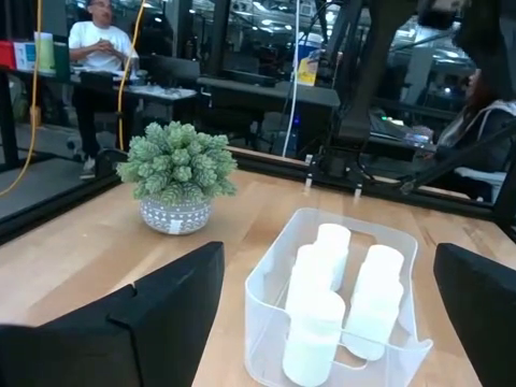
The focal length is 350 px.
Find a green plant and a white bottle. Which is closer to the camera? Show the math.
Green plant: pixel (180, 166), depth ~ 41.3 cm
White bottle: pixel (313, 338), depth ~ 24.9 cm
Depths: 24.9 < 41.3
Closer to the camera: white bottle
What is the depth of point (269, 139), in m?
1.226
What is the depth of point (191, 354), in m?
0.086
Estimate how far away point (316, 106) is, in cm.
107.6
